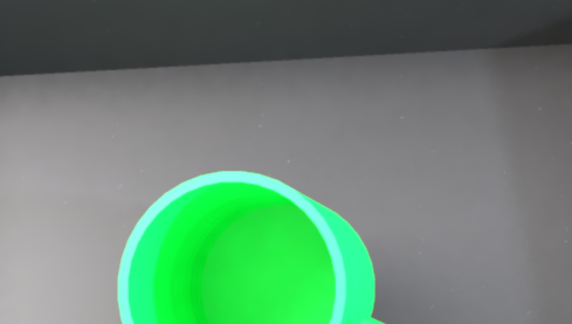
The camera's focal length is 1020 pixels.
Prompt: Which one is closer up, the mug @ [255, 294] or pixel [365, 240]?
Response: the mug @ [255, 294]

Prompt: What is the distance between the camera and pixel [234, 47] (inches)? Don't use digits.
Response: nineteen inches

Prompt: Does pixel [201, 277] sit beyond the 27 inches mark from the camera? Return a boolean.
Response: false

Prompt: Is the separation between pixel [95, 195] and the camera under 8 inches? Return a boolean.
Response: false

Prompt: Give me the range from the camera to pixel [340, 32]. Use inches. Don't use digits.
Response: eighteen inches

